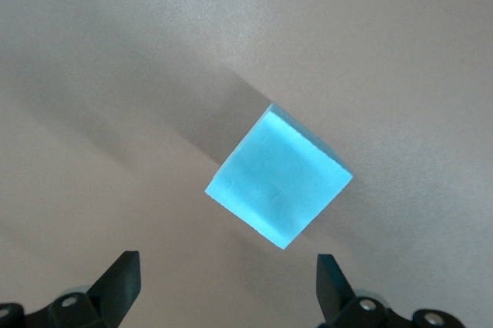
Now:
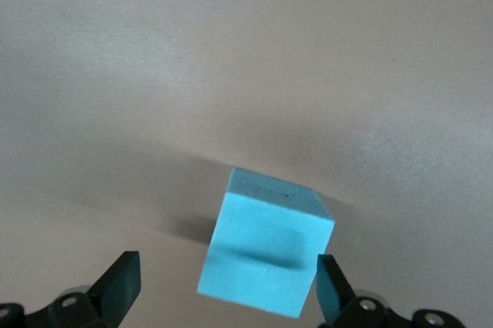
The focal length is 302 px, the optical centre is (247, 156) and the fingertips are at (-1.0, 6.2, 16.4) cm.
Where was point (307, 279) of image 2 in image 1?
[306, 218]
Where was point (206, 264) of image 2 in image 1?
[219, 172]
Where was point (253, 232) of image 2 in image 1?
[276, 158]
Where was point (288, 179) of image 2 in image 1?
[317, 134]
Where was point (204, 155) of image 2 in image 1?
[249, 80]
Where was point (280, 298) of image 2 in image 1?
[275, 227]
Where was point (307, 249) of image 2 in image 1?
[319, 190]
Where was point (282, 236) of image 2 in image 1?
[300, 171]
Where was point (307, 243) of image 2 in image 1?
[321, 186]
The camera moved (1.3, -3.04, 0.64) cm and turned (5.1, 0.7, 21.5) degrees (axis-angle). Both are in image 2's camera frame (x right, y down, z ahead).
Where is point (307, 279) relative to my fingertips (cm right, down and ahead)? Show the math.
Same point in image 1: (306, 218)
Lens distortion: small
Without the rotation = (306, 218) rotated by (-5.1, -0.7, -21.5) degrees = (327, 220)
Shift in y = 220 - 279 = -59 px
Pixels from centre = 220 - 156 = 64 px
Depth = (focal length * move down - pixels from centre * move ahead) / shift = (302 * (-3.04) - 64 * 0.64) / (-59) = (-918.08 - 40.96) / (-59) = -959.04 / (-59) = 16.3 cm
Right of the camera = (x - centre x) * depth / focal length = (307 - 247) * 16.3 / 302 = 3.2 cm
Down from the camera = (y - centre y) * depth / focal length = (279 - 156) * 16.3 / 302 = 6.6 cm
Offset = (right, down, depth) - fingertips = (3.2, 6.6, 16.3) - (-1.0, 6.2, 16.4) = (4.2, 0.4, -0.1) cm
Between the fingers? maybe
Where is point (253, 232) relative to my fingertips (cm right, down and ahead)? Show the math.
Same point in image 1: (276, 158)
Lens distortion: small
Without the rotation = (276, 158) rotated by (-5.1, -0.7, -21.5) degrees = (276, 174)
Shift in y = 174 - 232 = -58 px
Pixels from centre = 174 - 156 = 18 px
Depth = (focal length * move down - pixels from centre * move ahead) / shift = (302 * (-3.04) - 18 * 0.64) / (-58) = (-918.08 - 11.52) / (-58) = -929.6 / (-58) = 16.0 cm
Right of the camera = (x - centre x) * depth / focal length = (253 - 247) * 16.0 / 302 = 0.3 cm
Down from the camera = (y - centre y) * depth / focal length = (232 - 156) * 16.0 / 302 = 4.0 cm
Offset = (right, down, depth) - fingertips = (0.3, 4.0, 16.0) - (-1.0, 6.2, 16.4) = (1.3, -2.2, -0.4) cm
Between the fingers? no
